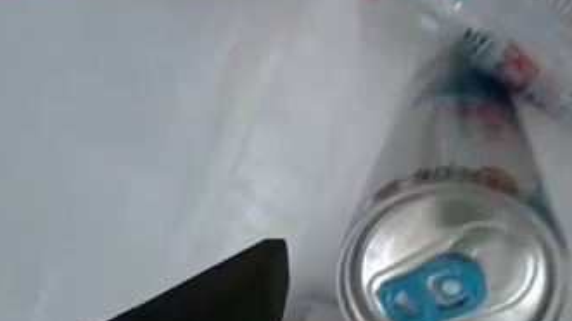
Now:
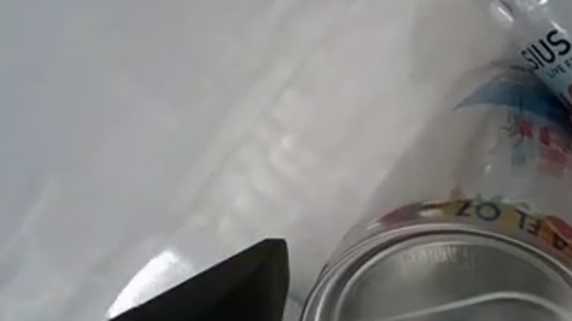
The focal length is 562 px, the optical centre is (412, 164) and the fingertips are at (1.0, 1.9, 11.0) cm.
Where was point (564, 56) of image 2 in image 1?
[484, 44]
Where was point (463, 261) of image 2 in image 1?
[437, 210]
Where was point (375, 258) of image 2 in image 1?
[377, 224]
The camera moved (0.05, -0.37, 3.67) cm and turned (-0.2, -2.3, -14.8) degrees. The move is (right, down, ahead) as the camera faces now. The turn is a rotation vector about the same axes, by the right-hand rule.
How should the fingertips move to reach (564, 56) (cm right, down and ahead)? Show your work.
In image 1: (484, 44)
Lens distortion: small
Without the rotation = (484, 44) rotated by (0.2, 2.3, 14.8) degrees = (536, 67)
Parallax in x = 536 − 564 = -28 px
Pixels from centre = 536 − 412 = 124 px
Depth = (focal length × move right − pixels from centre × move ahead) ÷ parallax = (562 × 0.05 − 124 × 3.67) ÷ (-28) = (28.1 − 455.08) ÷ (-28) = -426.98 ÷ (-28) = 15.2 cm
Right of the camera = (x − centre x) × depth ÷ focal length = (564 − 412) × 15.2 ÷ 562 = 4.1 cm
Down from the camera = (y − centre y) × depth ÷ focal length = (56 − 164) × 15.2 ÷ 562 = -2.9 cm
Offset = (right, down, depth) − fingertips = (4.1, -2.9, 15.2) − (1.0, 1.9, 11.0) = (3.1, -4.8, 4.2) cm
Would the fingertips close on that exact spot? no
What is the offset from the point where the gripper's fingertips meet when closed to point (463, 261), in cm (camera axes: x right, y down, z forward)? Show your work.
In image 1: (437, 210)
Lens distortion: small
Without the rotation = (437, 210) rotated by (0.2, 2.3, 14.8) degrees = (447, 216)
Parallax in y = 216 − 261 = -45 px
Pixels from centre = 216 − 164 = 52 px
Depth = (focal length × move down − pixels from centre × move ahead) ÷ parallax = (562 × (-0.37) − 52 × 3.67) ÷ (-45) = (-207.94 − 190.84) ÷ (-45) = -398.78 ÷ (-45) = 8.9 cm
Right of the camera = (x − centre x) × depth ÷ focal length = (463 − 412) × 8.9 ÷ 562 = 0.8 cm
Down from the camera = (y − centre y) × depth ÷ focal length = (261 − 164) × 8.9 ÷ 562 = 1.5 cm
Offset = (right, down, depth) − fingertips = (0.8, 1.5, 8.9) − (1.0, 1.9, 11.0) = (-0.2, -0.4, -2.1) cm
Would the fingertips close on that exact spot? maybe
